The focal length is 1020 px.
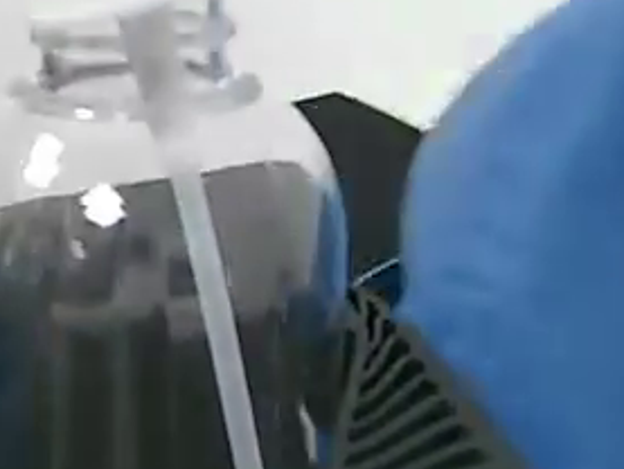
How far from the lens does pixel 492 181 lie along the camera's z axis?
0.194 m

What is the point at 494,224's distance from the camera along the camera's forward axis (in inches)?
7.44

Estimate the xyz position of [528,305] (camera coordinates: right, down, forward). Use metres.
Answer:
(0.036, 0.012, 0.182)

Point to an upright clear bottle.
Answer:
(122,255)

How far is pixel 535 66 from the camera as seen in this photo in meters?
0.205

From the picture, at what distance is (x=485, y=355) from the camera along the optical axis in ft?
0.590

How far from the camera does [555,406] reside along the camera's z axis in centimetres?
17.7

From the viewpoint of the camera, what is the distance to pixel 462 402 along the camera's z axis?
0.106 meters

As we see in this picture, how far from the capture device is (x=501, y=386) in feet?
0.582

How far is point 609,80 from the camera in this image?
19.6 centimetres

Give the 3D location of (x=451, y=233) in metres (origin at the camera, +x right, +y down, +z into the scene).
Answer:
(0.025, 0.000, 0.193)
